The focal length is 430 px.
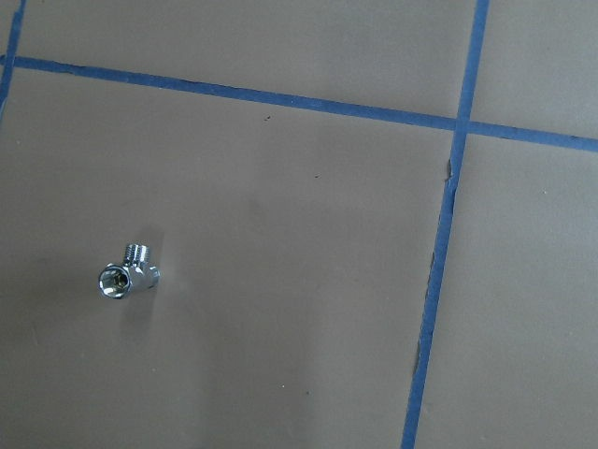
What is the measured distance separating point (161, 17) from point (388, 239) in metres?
0.276

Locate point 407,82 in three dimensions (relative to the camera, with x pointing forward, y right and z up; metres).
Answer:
(0.361, 0.091, 0.117)

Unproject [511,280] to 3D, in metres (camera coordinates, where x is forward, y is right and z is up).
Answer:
(0.350, 0.173, -0.047)

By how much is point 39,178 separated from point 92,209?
0.056 metres

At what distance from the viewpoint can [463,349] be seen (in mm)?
351

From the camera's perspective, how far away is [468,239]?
1.160 feet

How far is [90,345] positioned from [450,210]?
0.328 meters

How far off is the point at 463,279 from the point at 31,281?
0.371 metres

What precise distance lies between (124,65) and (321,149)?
18.9 cm

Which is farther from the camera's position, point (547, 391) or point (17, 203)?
point (17, 203)

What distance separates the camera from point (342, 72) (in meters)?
0.365

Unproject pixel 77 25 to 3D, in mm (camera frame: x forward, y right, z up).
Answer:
(383, -198, 176)

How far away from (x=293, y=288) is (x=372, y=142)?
139mm

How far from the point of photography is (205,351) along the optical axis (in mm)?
366

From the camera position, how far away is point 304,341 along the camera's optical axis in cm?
36.0

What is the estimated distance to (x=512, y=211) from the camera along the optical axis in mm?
352

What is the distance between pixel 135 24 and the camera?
0.379 meters

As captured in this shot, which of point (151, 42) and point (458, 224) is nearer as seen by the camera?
point (458, 224)

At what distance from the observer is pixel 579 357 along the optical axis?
1.131 ft

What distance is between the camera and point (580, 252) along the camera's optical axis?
0.347 m
